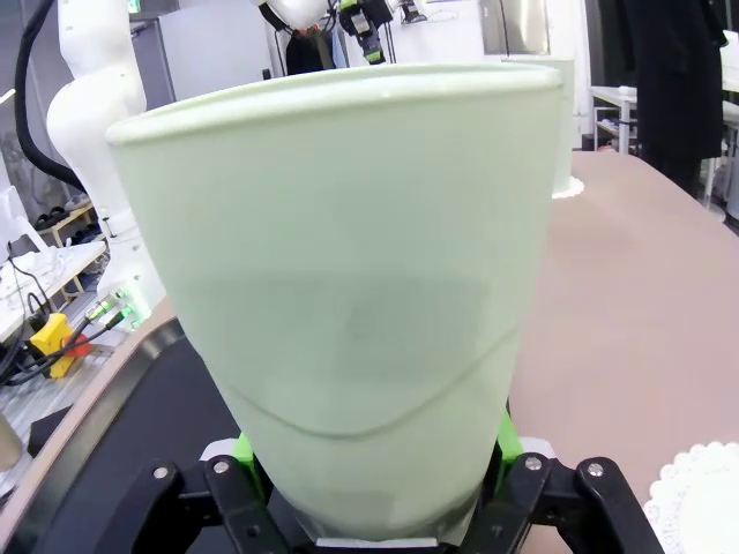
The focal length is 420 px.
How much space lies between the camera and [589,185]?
18.20 inches

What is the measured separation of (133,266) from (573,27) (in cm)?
402.0

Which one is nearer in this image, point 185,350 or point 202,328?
point 202,328

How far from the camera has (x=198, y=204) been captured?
0.053 metres

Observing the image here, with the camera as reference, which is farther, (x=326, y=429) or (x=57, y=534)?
(x=57, y=534)

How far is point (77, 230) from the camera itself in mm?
2516

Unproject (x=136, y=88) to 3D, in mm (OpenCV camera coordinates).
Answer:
(-355, -306, 507)

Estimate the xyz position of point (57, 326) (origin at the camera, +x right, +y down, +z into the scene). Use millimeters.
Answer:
(-502, 55, 530)

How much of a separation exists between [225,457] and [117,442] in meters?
0.180

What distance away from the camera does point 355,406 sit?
0.233 ft

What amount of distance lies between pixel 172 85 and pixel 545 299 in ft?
14.611

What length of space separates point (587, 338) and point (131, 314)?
605mm

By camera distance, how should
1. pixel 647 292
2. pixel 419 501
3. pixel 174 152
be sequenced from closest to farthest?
pixel 174 152, pixel 419 501, pixel 647 292

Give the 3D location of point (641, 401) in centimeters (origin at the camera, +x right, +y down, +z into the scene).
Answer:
(14.8, 6.1, 19.3)

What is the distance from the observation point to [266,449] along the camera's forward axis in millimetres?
88

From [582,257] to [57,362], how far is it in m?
0.718

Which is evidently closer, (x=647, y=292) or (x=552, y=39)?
(x=647, y=292)

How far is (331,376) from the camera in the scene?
6.7 centimetres

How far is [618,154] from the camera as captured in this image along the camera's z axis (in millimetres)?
568

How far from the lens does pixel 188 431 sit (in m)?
0.224

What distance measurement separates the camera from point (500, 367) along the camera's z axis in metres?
0.078

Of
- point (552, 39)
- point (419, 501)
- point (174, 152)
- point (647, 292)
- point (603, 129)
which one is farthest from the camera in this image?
point (552, 39)

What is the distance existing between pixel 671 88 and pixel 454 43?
7.706 feet
